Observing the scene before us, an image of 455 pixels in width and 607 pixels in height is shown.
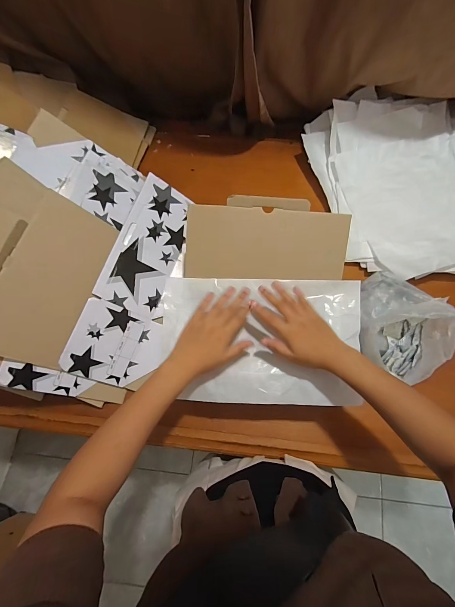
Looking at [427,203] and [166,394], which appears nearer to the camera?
[166,394]

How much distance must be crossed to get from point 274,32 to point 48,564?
888 millimetres

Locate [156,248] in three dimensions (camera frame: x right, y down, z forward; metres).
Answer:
(-0.144, -0.112, 0.593)

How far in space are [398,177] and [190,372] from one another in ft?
2.148

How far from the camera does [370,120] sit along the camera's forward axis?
0.666 metres

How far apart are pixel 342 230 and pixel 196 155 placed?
494 millimetres

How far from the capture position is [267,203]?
0.475 metres

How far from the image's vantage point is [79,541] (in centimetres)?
24.0

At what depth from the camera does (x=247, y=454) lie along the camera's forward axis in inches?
19.35

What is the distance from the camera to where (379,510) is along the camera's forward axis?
984 mm

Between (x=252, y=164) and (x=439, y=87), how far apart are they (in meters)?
0.420

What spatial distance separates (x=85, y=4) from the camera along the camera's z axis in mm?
635

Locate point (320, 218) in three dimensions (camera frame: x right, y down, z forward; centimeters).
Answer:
(15.7, -14.0, 46.3)

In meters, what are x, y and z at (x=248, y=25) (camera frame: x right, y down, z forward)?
(0.041, -0.482, 0.518)

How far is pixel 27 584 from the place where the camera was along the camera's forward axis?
8.06 inches

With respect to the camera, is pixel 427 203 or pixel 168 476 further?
pixel 168 476

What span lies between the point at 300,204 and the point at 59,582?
52.6cm

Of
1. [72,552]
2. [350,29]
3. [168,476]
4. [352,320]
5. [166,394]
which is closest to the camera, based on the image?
[72,552]

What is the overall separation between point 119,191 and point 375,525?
1.390 metres

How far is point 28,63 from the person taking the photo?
737 millimetres

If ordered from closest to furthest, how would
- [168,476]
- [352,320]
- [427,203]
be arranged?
[352,320]
[427,203]
[168,476]

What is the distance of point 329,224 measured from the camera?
1.514 feet

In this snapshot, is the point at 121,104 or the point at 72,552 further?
the point at 121,104
